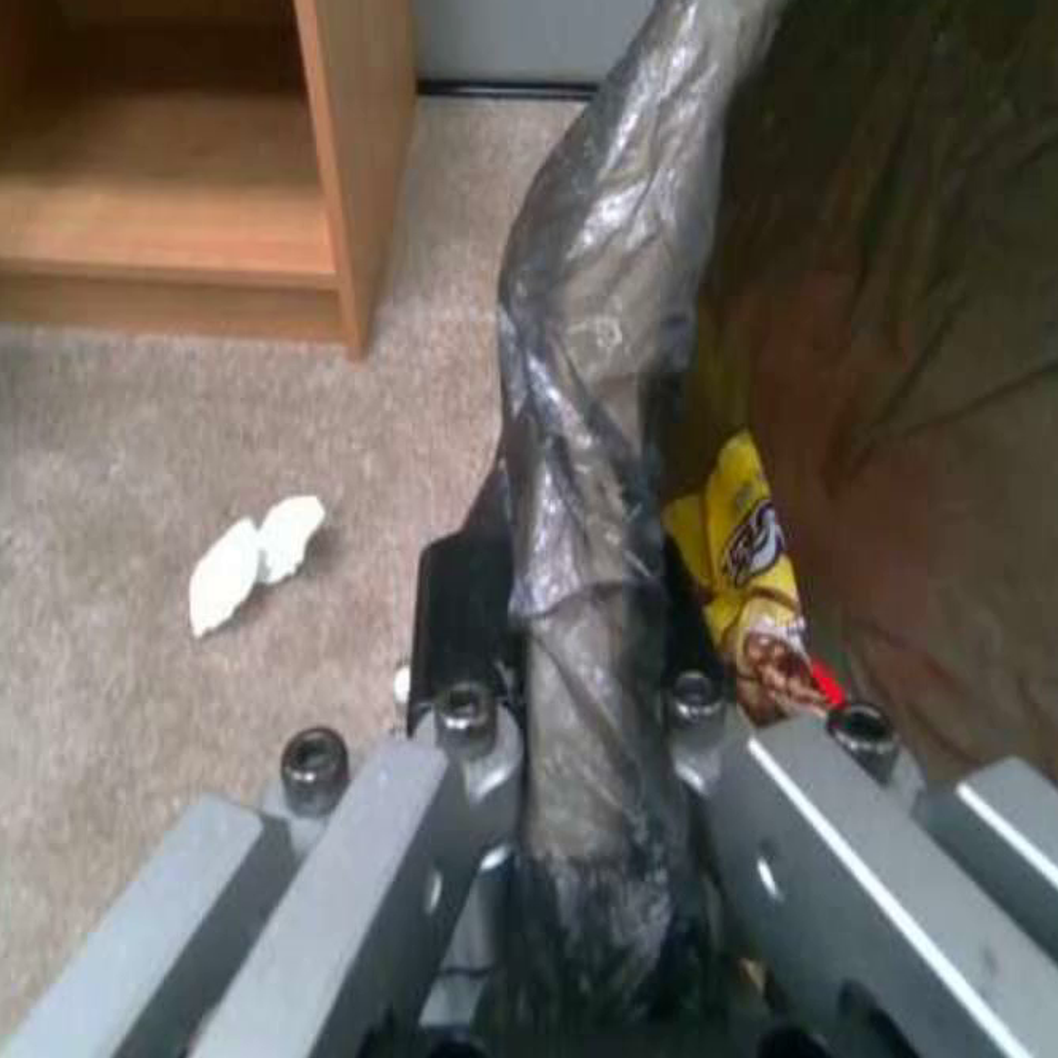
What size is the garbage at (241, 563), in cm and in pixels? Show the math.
Actual size ≈ 11.1 cm
Endpoints: (189, 601), (321, 507)
Size in the image = √((321 − 189)² + (601 − 507)²) = 162 px
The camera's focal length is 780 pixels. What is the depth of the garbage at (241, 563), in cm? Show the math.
Depth = focal length × actual size / size in the image = 780 × 11.1 / 162 = 53.4 cm
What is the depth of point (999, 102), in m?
0.18
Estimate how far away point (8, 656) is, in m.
0.57
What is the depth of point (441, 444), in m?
0.65
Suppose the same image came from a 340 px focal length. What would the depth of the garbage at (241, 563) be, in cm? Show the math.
Depth = focal length × actual size / size in the image = 340 × 11.1 / 162 = 23.3 cm
